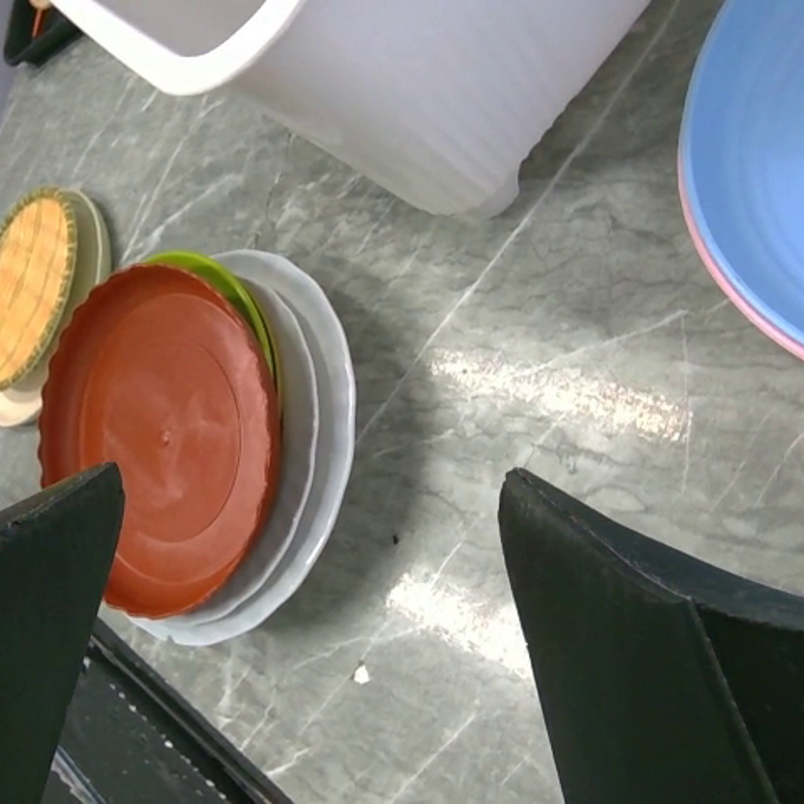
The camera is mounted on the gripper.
Operator: Pushing the light blue plate seen at (x=769, y=109) rightward: does that bring it nearer the image centre?
a: no
b: yes
Robot: a
Operator: Which side of centre would the light blue plate seen at (x=769, y=109) appear on in a copy of this photo wrongly mirrored left-to-right twice, right or left?
a: right
b: left
Robot: a
